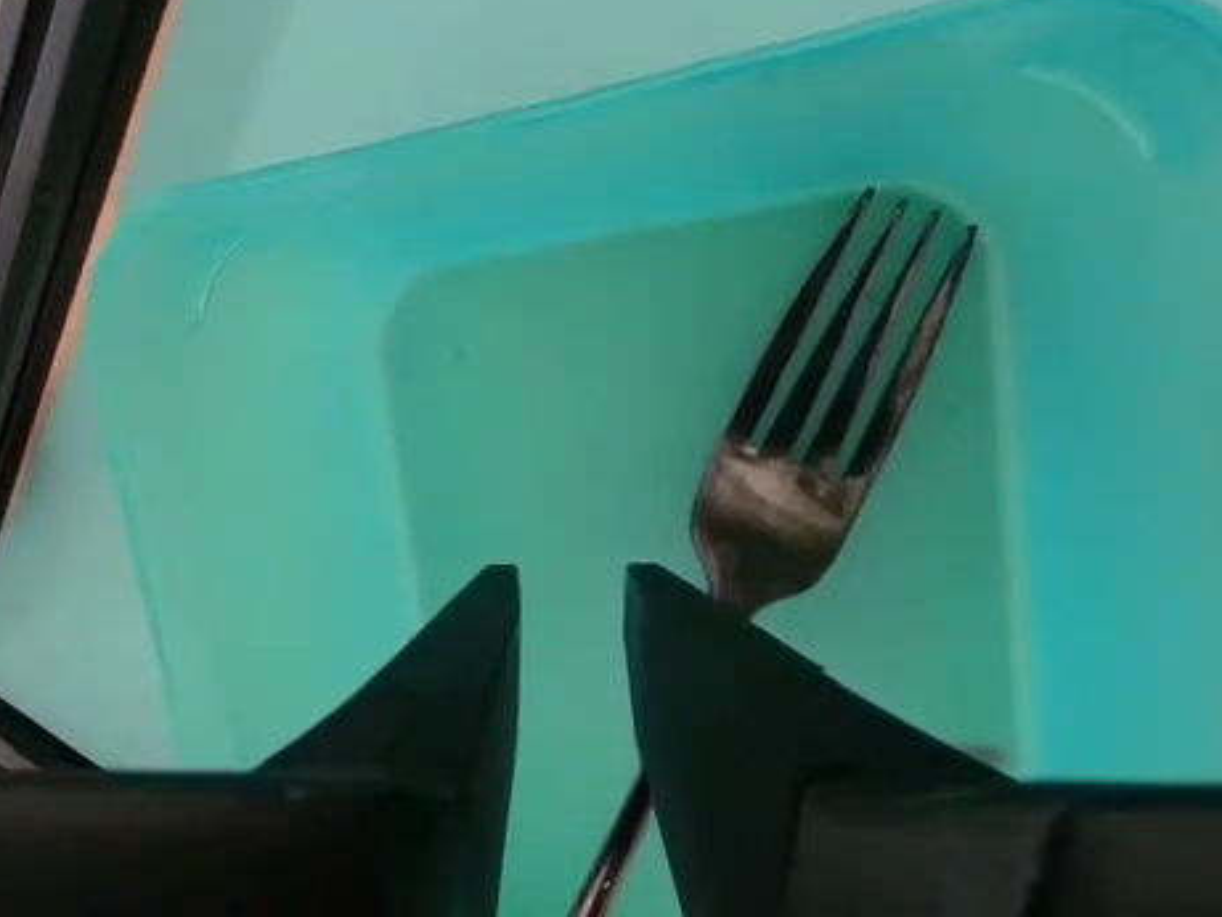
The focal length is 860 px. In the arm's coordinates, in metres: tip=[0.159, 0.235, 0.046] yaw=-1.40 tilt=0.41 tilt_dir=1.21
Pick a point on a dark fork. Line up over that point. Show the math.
Dark fork: pixel (783, 491)
Spot straight below the gripper: (648, 509)
Gap right in the picture ≈ 0.024 m
Gap up in the picture ≈ 0.007 m
Picture right, in the arm's axes = (cos(yaw), sin(yaw)) = (cos(-1.40), sin(-1.40)) = (0.170, -0.985)
Picture up, in the arm's axes = (-sin(yaw), cos(yaw)) = (0.985, 0.170)
Move = gap right · picture right + gap up · picture up = 0.024 · (0.170, -0.985) + 0.007 · (0.985, 0.170) = (0.011, -0.022) m
Target = tip + move = (0.159, 0.235) + (0.011, -0.022) = (0.170, 0.213) m
Distance to move = √(0.011² + (-0.022)²) = 0.025 m
Already lined up (within 0.02 m)? 0.025 ≥ 0.02, so no
